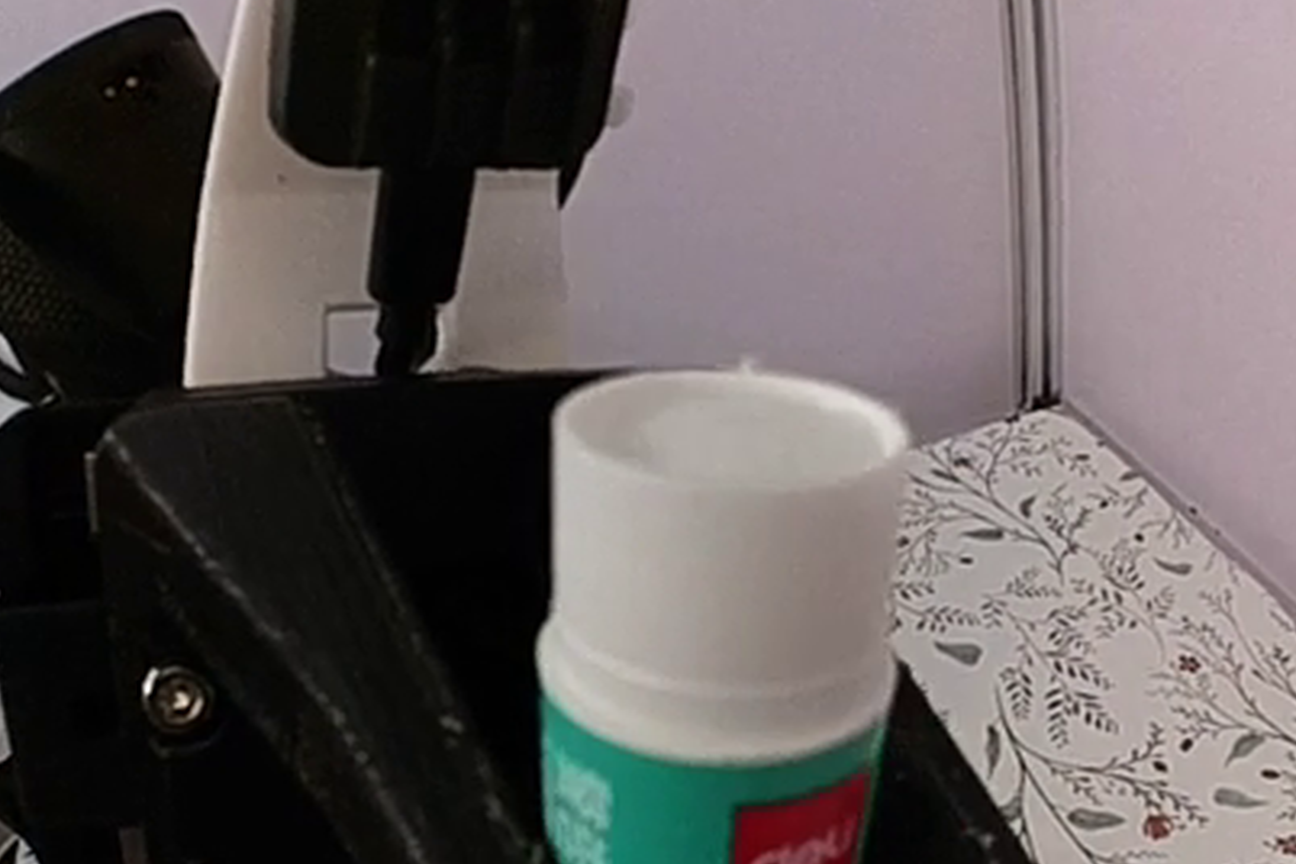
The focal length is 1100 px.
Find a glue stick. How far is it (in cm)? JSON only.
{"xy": [717, 659], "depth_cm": 5.5}
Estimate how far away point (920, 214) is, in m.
0.797
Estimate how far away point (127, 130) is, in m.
0.157
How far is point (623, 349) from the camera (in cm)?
79.1
